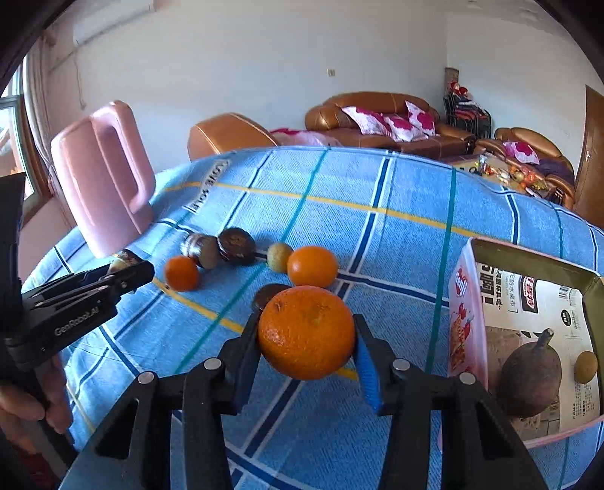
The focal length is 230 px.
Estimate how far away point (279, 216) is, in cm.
24.8
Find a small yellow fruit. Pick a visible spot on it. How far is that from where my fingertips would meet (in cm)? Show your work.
Where the fingertips would meet: pixel (306, 323), depth ≈ 12.9 cm
Small yellow fruit: pixel (279, 257), depth ≈ 19.1 cm
Forward = object depth - fingertip depth = 19.1 - 12.9 = 6.2 cm
Right of the fingertips ≈ -2.2 cm
Down from the fingertips ≈ -3.8 cm
Distance = √(forward² + right² + down²) = √(6.2² + (-2.2)² + (-3.8)²) = 7.6 cm
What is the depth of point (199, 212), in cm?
28.6
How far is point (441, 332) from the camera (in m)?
0.142
